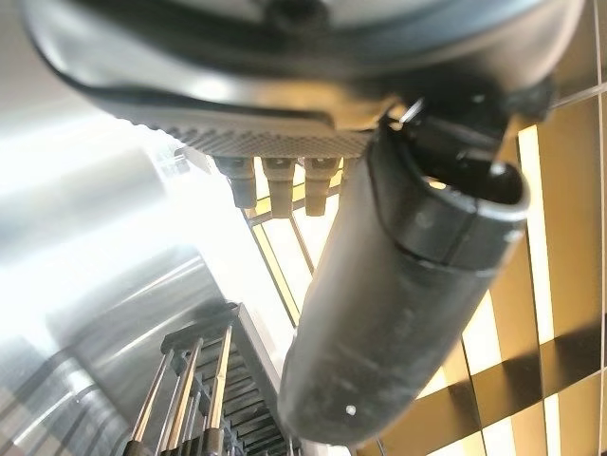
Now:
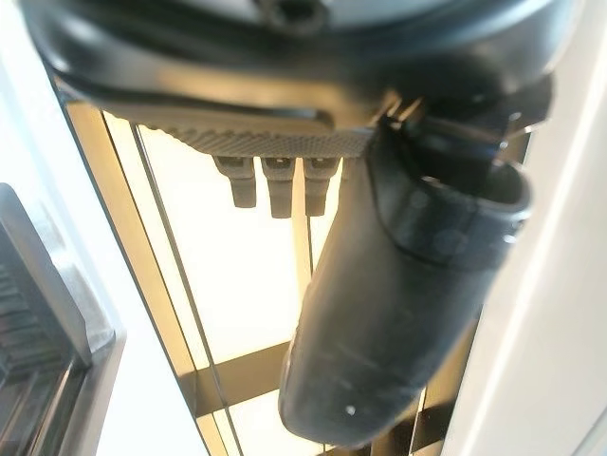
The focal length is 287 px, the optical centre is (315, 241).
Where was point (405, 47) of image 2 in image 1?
on the gripper
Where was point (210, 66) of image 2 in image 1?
on the gripper
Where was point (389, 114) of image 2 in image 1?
on the gripper
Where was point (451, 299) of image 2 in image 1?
on the gripper
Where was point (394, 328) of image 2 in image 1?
on the gripper
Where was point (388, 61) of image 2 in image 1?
on the gripper
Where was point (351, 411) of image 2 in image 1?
on the gripper
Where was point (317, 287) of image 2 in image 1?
on the gripper
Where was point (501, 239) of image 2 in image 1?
on the gripper
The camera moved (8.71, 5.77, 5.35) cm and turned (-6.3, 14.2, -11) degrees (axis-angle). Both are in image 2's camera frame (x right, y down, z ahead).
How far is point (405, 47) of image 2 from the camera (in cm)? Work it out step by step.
Same point in image 1: it moves with the camera, so can't triangulate
Depth by eye: about 4.5 cm
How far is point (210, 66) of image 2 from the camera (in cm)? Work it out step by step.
Same point in image 1: it moves with the camera, so can't triangulate
Depth by eye: about 4.6 cm
